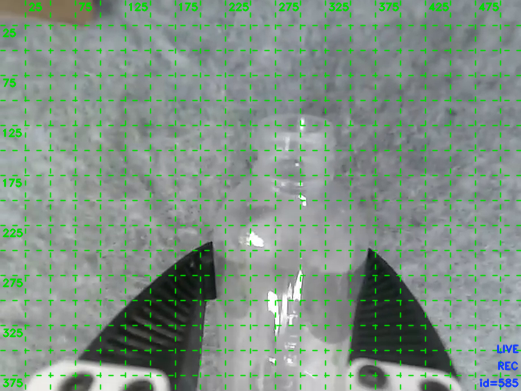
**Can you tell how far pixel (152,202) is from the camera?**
131mm

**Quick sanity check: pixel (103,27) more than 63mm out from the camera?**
yep

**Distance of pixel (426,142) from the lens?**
125mm

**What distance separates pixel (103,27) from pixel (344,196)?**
94mm

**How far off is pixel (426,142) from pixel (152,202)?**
97mm

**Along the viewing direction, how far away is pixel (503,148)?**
127mm

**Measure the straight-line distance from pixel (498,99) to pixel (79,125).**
138mm

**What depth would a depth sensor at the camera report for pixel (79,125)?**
122mm

